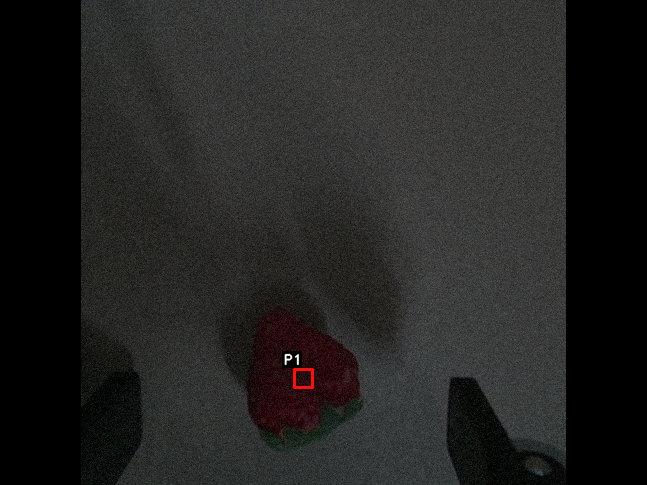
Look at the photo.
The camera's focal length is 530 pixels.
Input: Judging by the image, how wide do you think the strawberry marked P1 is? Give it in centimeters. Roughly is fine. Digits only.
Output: 3
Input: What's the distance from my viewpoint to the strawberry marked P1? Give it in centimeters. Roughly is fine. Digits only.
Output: 13
